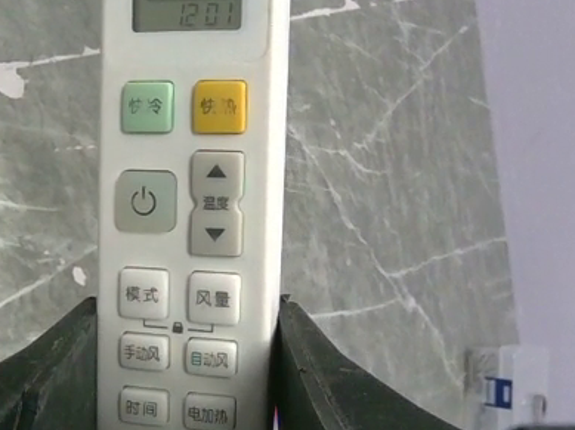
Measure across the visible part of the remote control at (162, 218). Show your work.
Actual size: about 3.5 cm
Endpoints: (99, 217), (280, 221)
Apparent size = sqrt((280 - 99)^2 + (221 - 217)^2) = 181 px
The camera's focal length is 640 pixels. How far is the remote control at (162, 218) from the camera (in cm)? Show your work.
Depth = focal length * actual size / apparent size = 640 * 3.5 / 181 = 12.4 cm
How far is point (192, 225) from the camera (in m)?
0.120
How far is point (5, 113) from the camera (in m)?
0.234
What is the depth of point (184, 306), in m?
0.122
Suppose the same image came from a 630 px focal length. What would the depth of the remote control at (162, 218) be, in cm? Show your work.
Depth = focal length * actual size / apparent size = 630 * 3.5 / 181 = 12.2 cm
